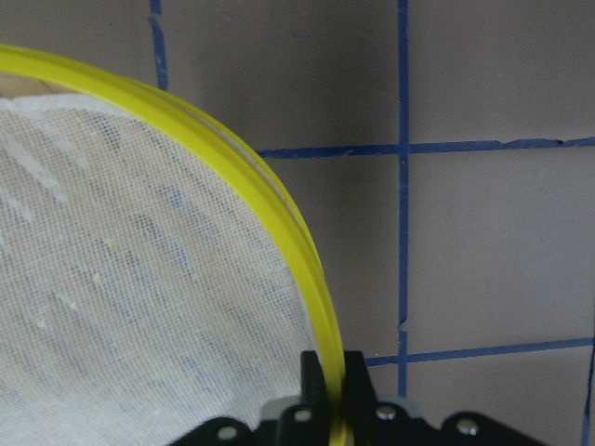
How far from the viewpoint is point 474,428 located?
103 millimetres

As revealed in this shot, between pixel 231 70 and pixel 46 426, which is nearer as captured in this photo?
pixel 46 426

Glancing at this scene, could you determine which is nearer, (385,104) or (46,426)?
(46,426)

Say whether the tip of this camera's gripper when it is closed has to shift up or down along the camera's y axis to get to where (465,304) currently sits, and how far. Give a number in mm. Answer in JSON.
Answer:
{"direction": "down", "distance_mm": 35}

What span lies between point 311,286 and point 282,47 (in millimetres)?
342

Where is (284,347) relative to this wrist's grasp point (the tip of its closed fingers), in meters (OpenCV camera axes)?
(-0.017, -0.010, 0.005)

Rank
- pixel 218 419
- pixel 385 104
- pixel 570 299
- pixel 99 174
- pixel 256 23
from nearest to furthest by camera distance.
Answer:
pixel 218 419, pixel 99 174, pixel 256 23, pixel 385 104, pixel 570 299

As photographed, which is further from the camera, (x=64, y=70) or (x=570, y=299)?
(x=570, y=299)

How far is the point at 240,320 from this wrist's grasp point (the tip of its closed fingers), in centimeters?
4.1

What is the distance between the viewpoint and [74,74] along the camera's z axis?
12.0 cm

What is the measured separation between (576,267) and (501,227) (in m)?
0.11

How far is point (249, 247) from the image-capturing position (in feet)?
0.53

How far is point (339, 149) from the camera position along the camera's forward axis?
1.452ft

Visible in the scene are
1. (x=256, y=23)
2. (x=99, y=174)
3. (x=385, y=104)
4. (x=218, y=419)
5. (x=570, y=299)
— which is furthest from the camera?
(x=570, y=299)

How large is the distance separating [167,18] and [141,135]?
0.30m

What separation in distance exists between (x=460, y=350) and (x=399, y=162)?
23.3 centimetres

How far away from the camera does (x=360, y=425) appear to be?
0.11 meters

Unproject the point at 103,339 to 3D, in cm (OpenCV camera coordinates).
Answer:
(-7.6, 4.5, 16.7)

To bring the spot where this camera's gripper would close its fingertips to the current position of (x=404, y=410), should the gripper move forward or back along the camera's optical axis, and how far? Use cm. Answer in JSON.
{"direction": "back", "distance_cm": 4.4}

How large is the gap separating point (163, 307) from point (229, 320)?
0.03 metres

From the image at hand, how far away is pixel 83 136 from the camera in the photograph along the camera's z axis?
152 millimetres

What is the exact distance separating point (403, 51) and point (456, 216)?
0.18 metres

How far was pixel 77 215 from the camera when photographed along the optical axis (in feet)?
0.52

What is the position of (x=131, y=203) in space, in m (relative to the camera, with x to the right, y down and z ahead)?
(-0.062, -0.007, 0.159)

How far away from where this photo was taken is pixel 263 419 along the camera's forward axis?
0.12 m

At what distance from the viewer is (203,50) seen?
0.41m

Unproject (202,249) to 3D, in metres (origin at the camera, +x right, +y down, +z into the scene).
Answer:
(-0.037, 0.010, 0.163)
